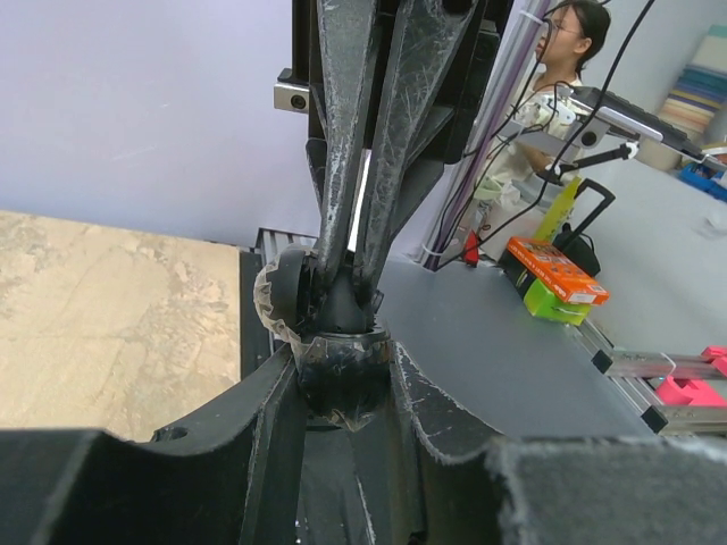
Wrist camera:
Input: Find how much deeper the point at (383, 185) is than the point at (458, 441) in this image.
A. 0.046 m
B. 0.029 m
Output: A.
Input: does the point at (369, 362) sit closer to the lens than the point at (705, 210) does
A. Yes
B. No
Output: A.
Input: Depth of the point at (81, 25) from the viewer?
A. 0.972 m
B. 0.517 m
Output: B.
